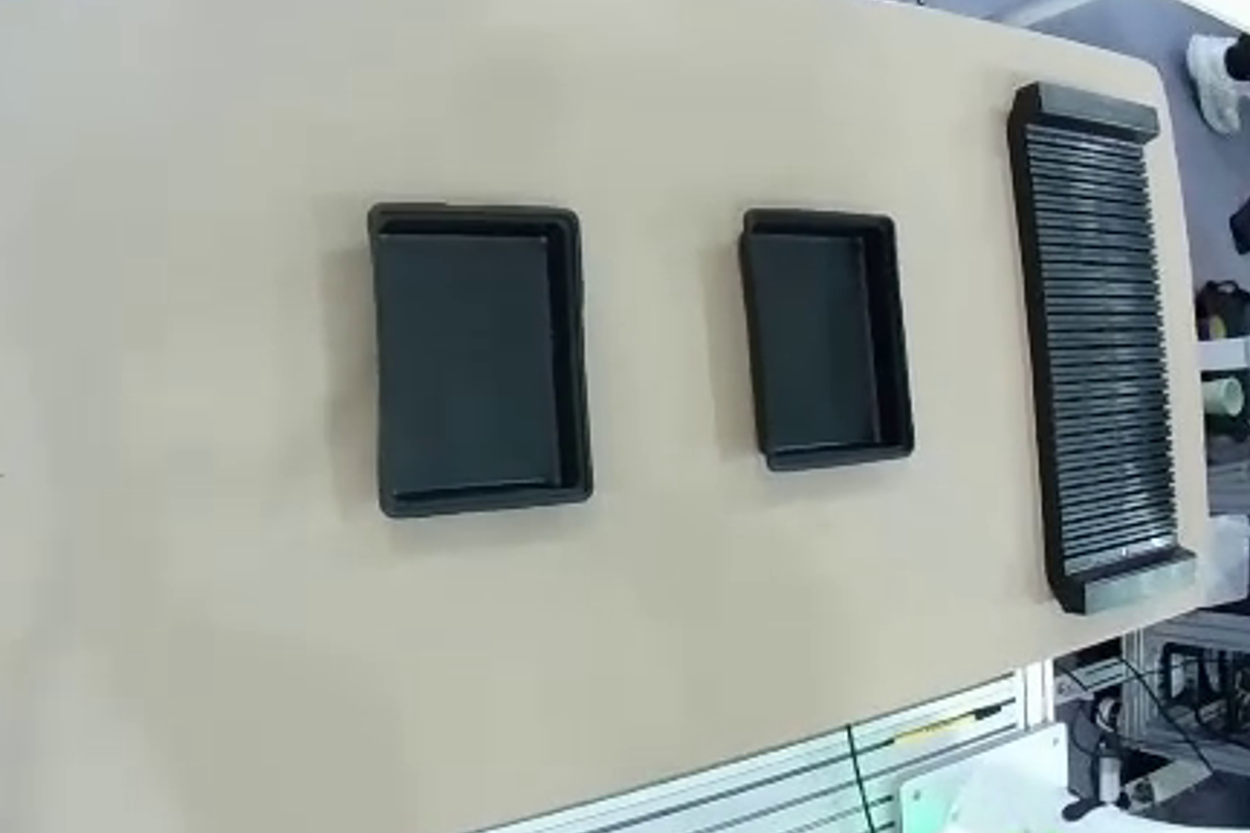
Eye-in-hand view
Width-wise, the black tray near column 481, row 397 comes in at 13.0 cm.
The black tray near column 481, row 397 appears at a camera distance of 65.5 cm.
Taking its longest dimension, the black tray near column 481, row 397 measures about 19.2 cm.
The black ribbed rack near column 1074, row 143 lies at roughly 88.7 cm from the camera.
